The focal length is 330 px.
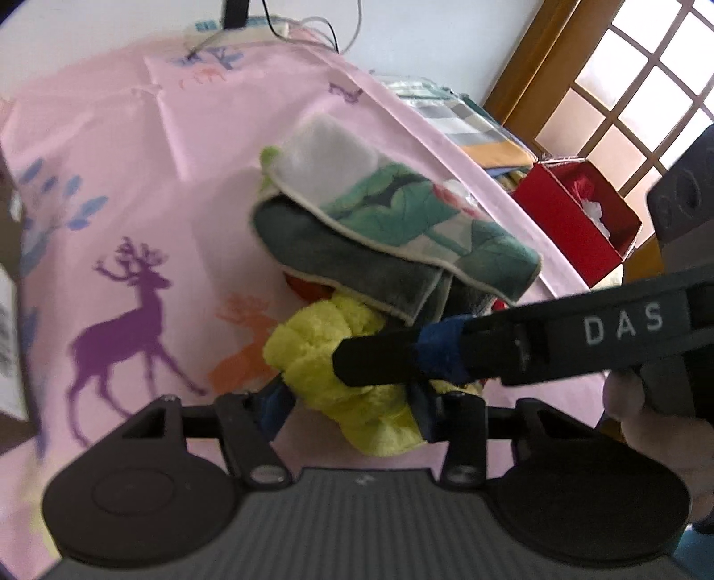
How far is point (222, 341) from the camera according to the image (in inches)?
6.69

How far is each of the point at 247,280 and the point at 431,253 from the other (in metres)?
0.110

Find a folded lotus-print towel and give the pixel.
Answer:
[401, 214]

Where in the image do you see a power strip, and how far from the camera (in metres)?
(260, 33), 0.379 metres

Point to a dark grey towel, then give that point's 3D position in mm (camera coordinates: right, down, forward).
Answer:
(348, 263), at (-9, -16, 158)

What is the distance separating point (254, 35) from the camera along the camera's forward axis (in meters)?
0.375

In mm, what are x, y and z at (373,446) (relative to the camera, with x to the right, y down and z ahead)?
(2, 67, 140)

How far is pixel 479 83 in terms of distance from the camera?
3.448 ft

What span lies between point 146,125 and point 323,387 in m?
0.304

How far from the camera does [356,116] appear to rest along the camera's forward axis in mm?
328

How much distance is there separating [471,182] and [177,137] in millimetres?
292

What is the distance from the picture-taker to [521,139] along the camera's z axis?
126.5 cm

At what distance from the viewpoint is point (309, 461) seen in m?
0.150

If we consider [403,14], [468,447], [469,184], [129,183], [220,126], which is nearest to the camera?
[468,447]

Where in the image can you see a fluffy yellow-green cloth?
(312, 348)

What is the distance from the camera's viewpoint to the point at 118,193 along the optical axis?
0.636 feet

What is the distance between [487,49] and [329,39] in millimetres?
718

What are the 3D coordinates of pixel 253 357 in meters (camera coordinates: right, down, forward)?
(-0.062, 0.032, 0.171)

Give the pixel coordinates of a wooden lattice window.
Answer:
(625,75)

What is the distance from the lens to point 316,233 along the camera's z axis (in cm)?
16.2

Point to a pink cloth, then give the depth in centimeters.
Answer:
(187, 147), 23.5 centimeters

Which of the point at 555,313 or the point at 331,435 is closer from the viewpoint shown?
the point at 555,313

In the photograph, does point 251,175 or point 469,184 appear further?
point 469,184
